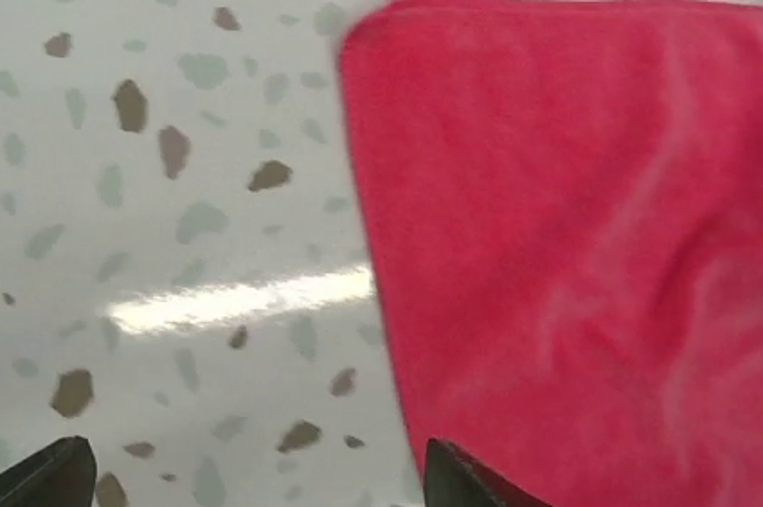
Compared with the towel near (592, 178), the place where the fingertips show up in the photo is lower.
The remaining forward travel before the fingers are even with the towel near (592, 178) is 192 mm.
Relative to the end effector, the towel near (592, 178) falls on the right.
